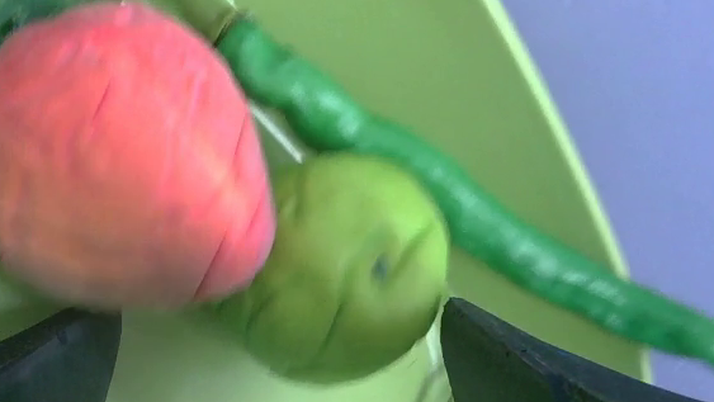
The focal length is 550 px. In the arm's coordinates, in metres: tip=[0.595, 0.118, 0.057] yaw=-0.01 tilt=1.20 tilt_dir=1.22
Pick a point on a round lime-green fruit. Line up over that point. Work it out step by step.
Round lime-green fruit: pixel (334, 311)
Going straight down, the gripper lands at: (276, 311)
Gap right in the picture ~ 0.000 m
Gap up in the picture ~ -0.001 m
Picture right, in the arm's axes = (cos(yaw), sin(yaw)) = (cos(-0.01), sin(-0.01)) = (1.000, -0.010)
Picture up, in the arm's axes = (-sin(yaw), cos(yaw)) = (0.010, 1.000)
Move = gap right * picture right + gap up * picture up = 0.000 * (1.000, -0.010) + (-0.001) * (0.010, 1.000) = (0.000, -0.001) m
Goal = tip + move = (0.595, 0.118) + (0.000, -0.001) = (0.595, 0.117) m
Length of the move = sqrt(0.000**2 + (-0.001)**2) = 0.001 m
Lined up already (within 0.02 m)? 0.001 < 0.02, so yes
